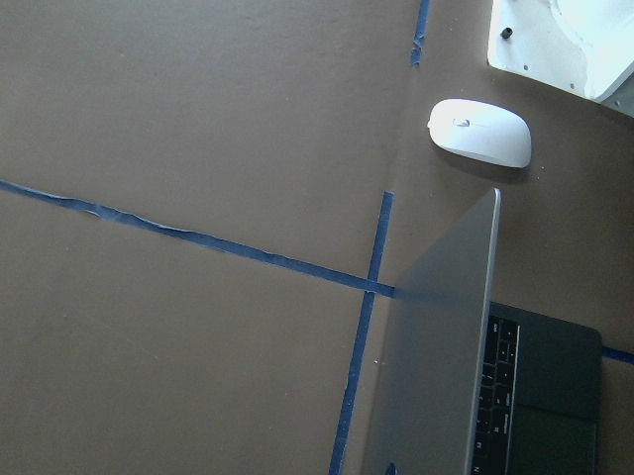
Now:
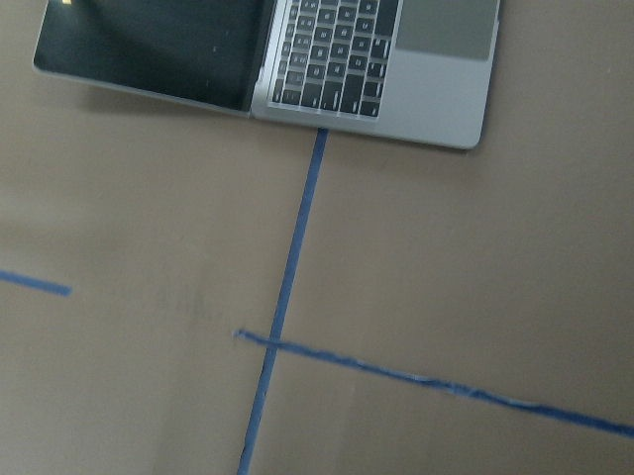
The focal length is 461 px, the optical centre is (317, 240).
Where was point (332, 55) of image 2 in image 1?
out of view
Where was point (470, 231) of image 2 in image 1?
[139, 61]
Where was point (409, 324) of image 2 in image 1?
[57, 141]
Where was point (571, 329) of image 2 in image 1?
[231, 161]
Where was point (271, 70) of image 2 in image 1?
out of view
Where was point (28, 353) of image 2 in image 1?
out of view
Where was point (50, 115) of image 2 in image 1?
out of view
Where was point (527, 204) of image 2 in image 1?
[200, 47]
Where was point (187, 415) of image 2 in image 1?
out of view
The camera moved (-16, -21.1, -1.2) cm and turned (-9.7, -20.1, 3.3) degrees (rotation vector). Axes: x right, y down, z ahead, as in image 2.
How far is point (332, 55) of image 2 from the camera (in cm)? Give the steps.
Match in image 1: out of view, so can't triangulate
Estimated depth ~ 43.6 cm
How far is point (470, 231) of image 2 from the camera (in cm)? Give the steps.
Match in image 1: (139, 61)
Lens distortion: small
Corrected for the turn = (139, 61) rotated by (9.7, 20.1, -3.3) degrees = (290, -12)
Disparity in y = -12 - 231 = -243 px
Pixels from centre = -12 - 240 = -252 px
Depth = (focal length * move down - pixels from centre * move ahead) / disparity = (461 * (-21.1) - (-252) * (-1.2)) / (-243) = (-9727.1 - 302.4) / (-243) = -10029.5 / (-243) = 41.3 cm
